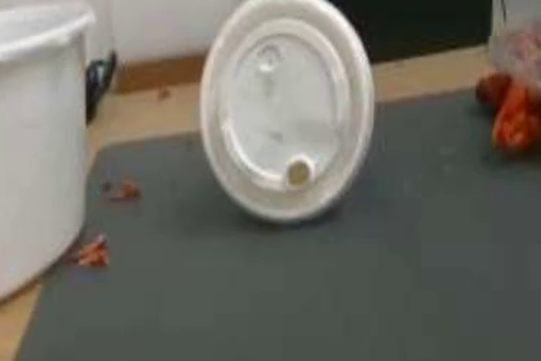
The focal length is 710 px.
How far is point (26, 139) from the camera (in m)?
0.320
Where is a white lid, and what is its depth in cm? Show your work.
Position in the image: (287, 103)
Opposite edges: (201, 105), (372, 105)
Size in pixels = 372 − 201 = 171 px
Actual size ≈ 8.4 cm
Depth = focal length × actual size / size in pixels = 710 × 8.4 / 171 = 34.9 cm
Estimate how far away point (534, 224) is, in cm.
31.9
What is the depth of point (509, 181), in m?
0.367
